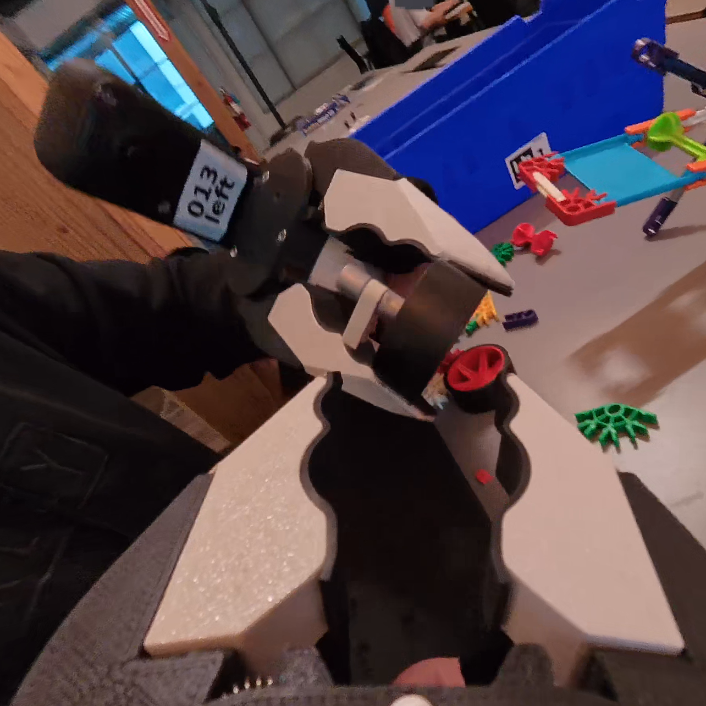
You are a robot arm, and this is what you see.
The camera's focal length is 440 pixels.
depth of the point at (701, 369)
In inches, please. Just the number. 8
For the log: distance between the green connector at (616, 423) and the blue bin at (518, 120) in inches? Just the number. 12
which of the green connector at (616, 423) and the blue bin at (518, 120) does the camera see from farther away blue bin
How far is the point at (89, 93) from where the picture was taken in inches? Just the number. 7
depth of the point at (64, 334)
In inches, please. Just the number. 15
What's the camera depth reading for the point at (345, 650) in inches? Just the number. 7
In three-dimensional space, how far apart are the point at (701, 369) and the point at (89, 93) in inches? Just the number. 11
